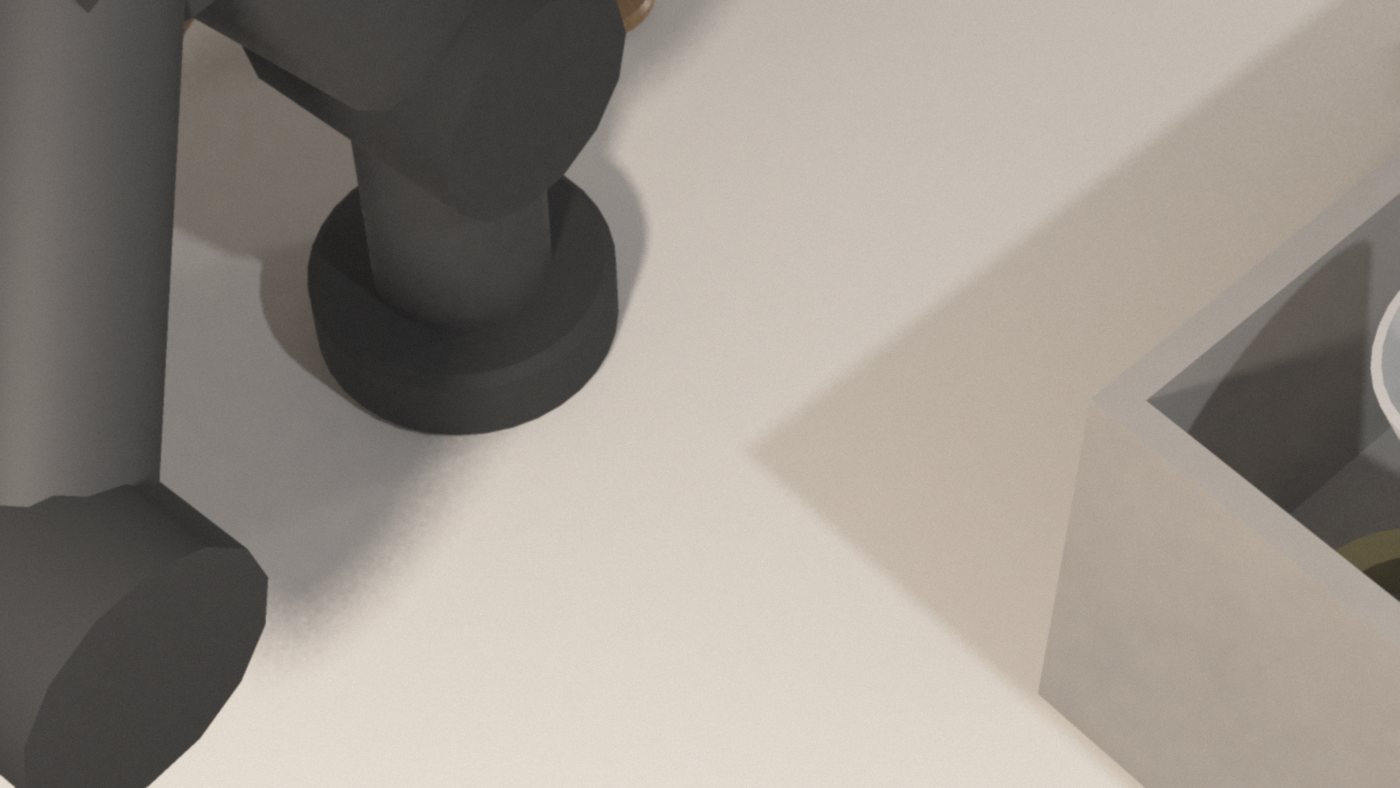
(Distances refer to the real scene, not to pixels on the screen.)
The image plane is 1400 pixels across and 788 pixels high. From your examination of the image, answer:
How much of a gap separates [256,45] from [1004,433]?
12.84 inches

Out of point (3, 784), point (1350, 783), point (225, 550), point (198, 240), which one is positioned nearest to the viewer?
point (225, 550)

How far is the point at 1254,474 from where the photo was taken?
0.932 meters

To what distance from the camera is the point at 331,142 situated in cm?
109.9

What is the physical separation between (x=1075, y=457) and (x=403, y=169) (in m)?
0.269

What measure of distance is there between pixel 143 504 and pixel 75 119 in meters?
0.100

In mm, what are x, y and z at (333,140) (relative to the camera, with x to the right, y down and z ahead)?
(-143, -99, 1100)

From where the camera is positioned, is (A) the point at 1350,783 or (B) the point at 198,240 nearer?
(A) the point at 1350,783

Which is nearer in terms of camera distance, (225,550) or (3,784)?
(225,550)

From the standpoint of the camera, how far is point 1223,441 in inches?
34.93

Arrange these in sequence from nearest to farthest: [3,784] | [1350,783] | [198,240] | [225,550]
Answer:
[225,550] → [1350,783] → [3,784] → [198,240]

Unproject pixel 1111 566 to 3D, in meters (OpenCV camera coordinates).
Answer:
(0.126, 0.053, 0.862)

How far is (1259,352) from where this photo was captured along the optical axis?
85.8 cm

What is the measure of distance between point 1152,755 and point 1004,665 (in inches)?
2.65

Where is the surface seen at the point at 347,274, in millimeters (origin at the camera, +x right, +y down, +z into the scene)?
(-127, -43, 1016)

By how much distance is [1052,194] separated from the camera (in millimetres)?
1081

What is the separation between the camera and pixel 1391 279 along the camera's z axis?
35.67 inches

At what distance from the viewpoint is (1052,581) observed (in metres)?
0.978

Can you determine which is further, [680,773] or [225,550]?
[680,773]

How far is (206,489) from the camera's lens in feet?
3.291

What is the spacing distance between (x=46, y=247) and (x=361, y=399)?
0.313 metres

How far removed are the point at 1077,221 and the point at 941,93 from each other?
0.082m

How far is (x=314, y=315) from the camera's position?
3.323 ft
